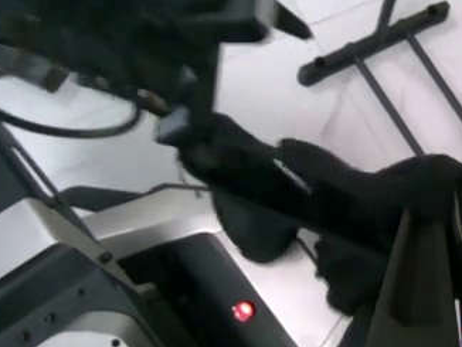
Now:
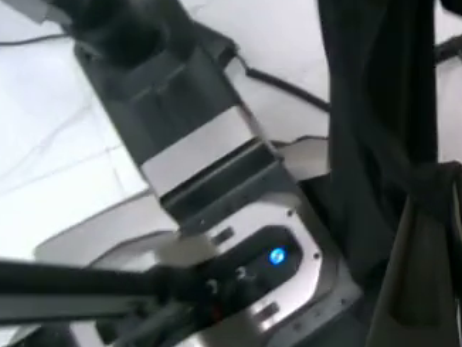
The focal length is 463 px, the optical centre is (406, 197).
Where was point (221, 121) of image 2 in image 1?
[4, 218]
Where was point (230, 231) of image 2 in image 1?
out of view
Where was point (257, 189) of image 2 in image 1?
[67, 305]
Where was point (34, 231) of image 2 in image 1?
out of view
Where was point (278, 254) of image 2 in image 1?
out of view
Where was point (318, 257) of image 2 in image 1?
out of view
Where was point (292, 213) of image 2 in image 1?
[117, 340]
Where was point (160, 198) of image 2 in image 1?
out of view
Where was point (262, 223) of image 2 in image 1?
out of view
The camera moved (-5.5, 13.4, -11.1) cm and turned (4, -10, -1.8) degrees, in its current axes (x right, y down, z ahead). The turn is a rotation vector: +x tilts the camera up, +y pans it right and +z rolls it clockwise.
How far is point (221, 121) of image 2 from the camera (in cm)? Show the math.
Match in image 1: (4, 218)
Lens distortion: too large to triangulate
Depth by eye ≈ 57.1 cm
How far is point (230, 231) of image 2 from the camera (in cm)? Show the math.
Match in image 1: out of view, so can't triangulate
Depth by eye ≈ 55.0 cm
